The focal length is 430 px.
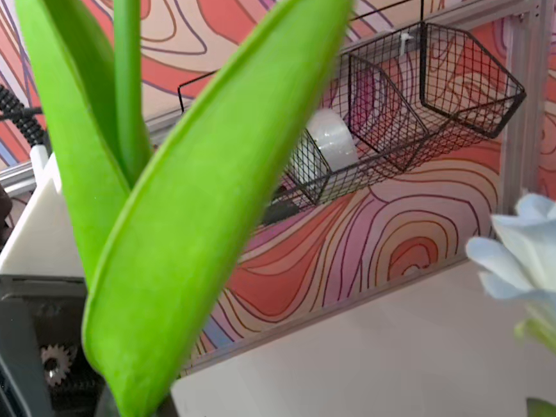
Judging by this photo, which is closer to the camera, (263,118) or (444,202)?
(263,118)

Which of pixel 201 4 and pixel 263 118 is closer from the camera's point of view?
pixel 263 118

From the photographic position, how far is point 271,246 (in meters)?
0.772

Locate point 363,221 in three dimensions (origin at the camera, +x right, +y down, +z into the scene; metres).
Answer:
(0.132, 0.016, 0.833)

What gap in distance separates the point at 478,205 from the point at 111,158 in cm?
92.5

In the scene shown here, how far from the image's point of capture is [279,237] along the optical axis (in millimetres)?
770

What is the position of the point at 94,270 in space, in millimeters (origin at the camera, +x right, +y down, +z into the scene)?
(-36, 12, 80)

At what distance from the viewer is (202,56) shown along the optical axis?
570 mm

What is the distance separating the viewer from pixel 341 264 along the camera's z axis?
85.3cm

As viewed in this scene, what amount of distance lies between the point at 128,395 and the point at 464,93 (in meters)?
0.793

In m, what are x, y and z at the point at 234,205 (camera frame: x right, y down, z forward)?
(-0.007, 0.000, 0.069)

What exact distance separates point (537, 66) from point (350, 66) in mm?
320

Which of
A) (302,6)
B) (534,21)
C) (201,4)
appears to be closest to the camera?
(302,6)

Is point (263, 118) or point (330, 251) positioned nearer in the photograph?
point (263, 118)

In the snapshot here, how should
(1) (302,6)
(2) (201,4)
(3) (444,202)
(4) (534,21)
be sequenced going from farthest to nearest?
(3) (444,202), (4) (534,21), (2) (201,4), (1) (302,6)

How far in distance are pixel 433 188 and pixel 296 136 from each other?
2.738ft

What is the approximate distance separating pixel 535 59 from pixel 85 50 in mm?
845

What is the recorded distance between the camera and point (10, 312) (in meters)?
0.144

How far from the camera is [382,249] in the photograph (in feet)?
2.884

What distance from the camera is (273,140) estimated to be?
0.220ft

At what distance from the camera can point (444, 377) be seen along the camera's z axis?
697 millimetres

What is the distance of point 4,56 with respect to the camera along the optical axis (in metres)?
0.449

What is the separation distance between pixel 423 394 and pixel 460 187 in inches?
14.14
